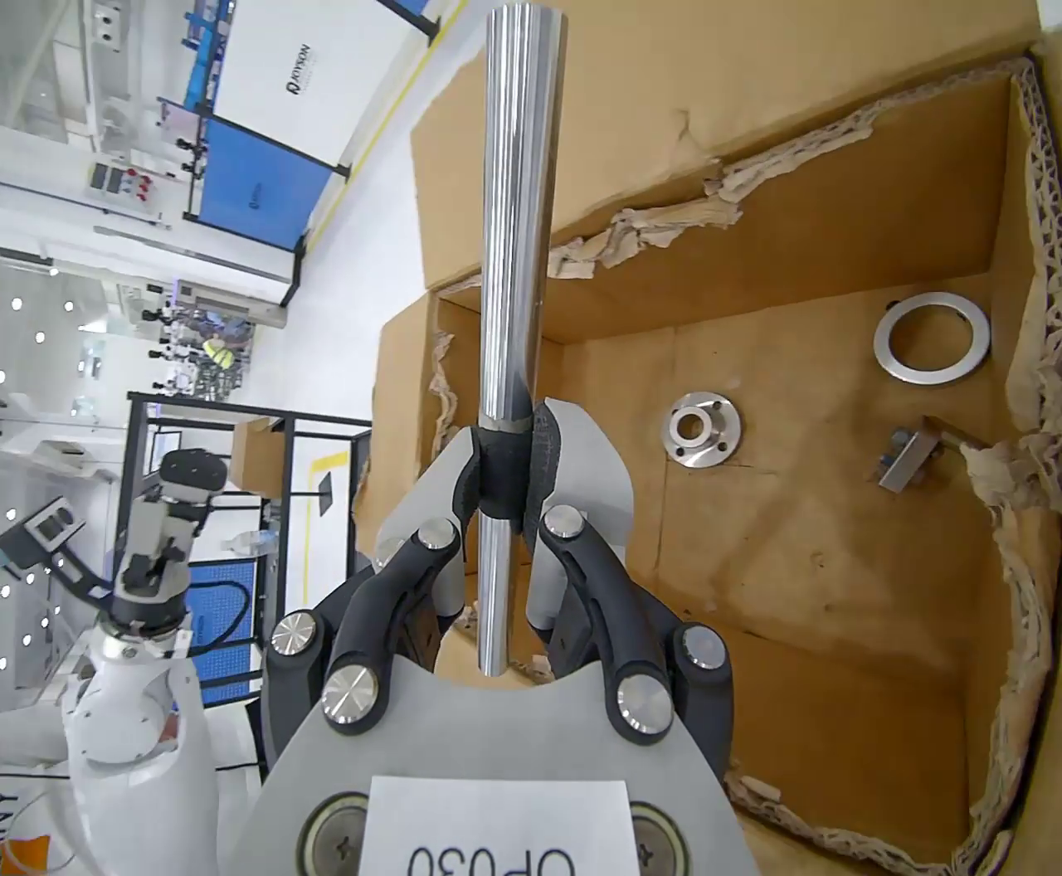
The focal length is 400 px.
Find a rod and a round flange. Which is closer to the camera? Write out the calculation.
Rod: at (519, 207), depth ≈ 8.3 cm
Round flange: at (699, 429), depth ≈ 29.0 cm
Compare the depths: 8.3 < 29.0
Closer: rod
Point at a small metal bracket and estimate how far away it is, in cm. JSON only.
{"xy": [908, 457], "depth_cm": 19.3}
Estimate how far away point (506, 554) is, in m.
0.131
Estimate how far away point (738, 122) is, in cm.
13.4
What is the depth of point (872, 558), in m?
0.210
